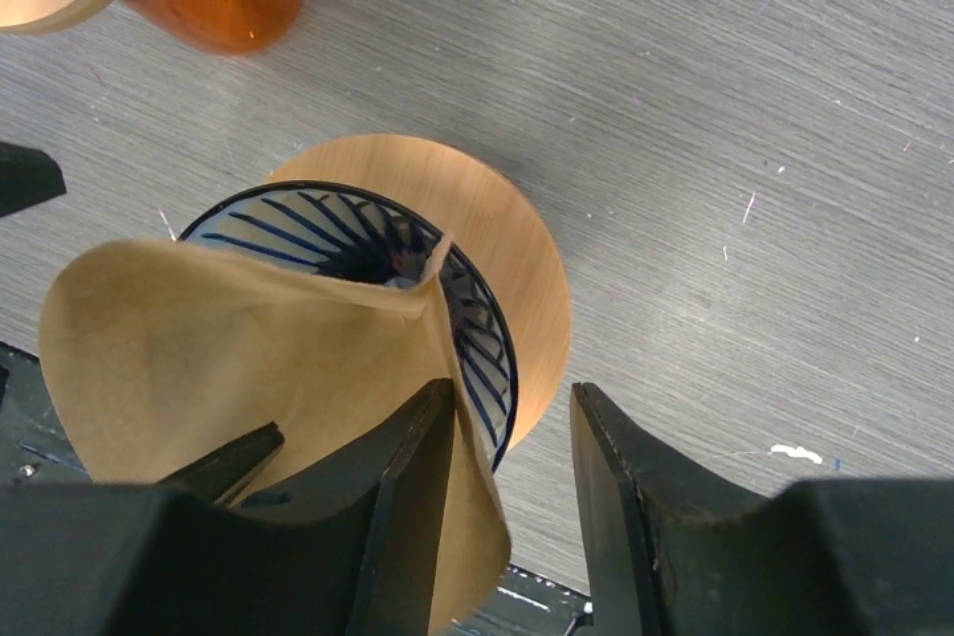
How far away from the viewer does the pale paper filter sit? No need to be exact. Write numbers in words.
six inches
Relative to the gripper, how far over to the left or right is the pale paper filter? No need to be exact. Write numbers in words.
left by three inches
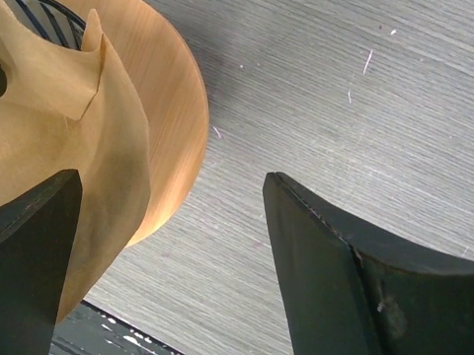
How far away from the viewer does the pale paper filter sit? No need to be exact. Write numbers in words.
six inches
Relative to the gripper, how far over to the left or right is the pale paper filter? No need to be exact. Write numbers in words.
left by two inches
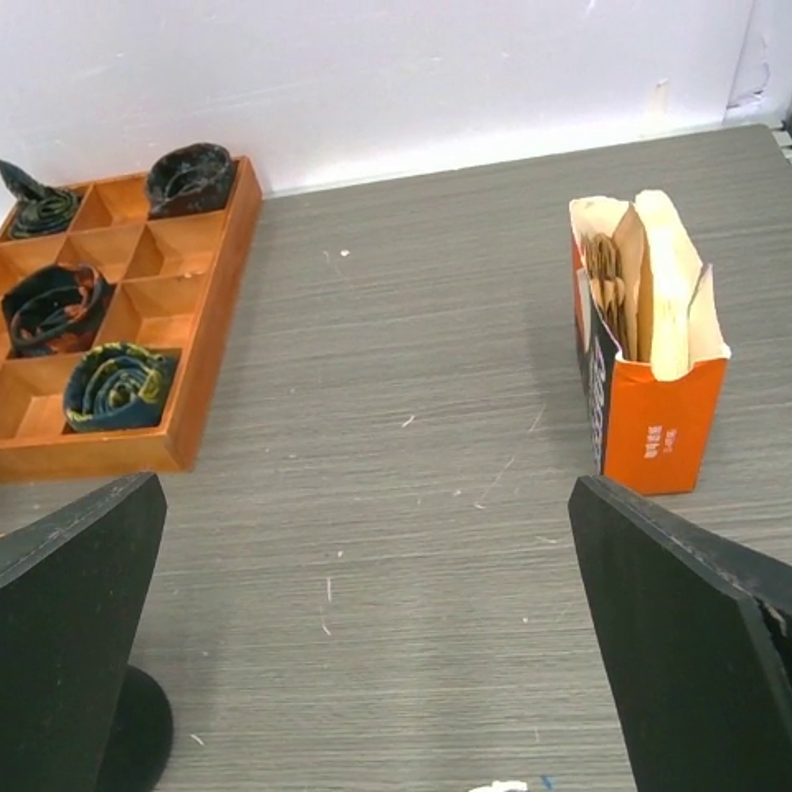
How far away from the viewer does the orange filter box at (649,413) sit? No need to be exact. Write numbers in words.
fifteen inches
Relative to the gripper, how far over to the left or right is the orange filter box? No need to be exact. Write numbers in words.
right by six inches
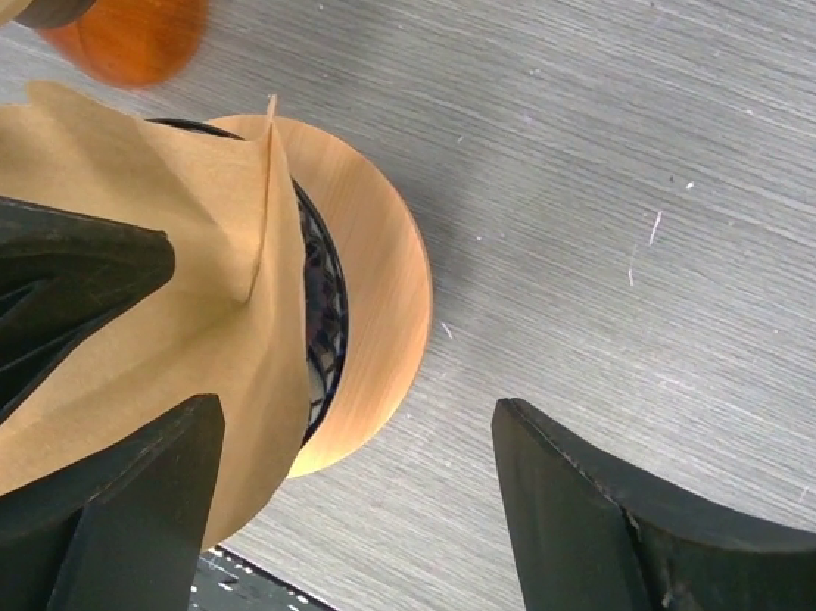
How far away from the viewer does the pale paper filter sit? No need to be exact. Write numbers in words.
six inches
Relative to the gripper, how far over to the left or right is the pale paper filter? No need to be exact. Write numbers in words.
left by three inches
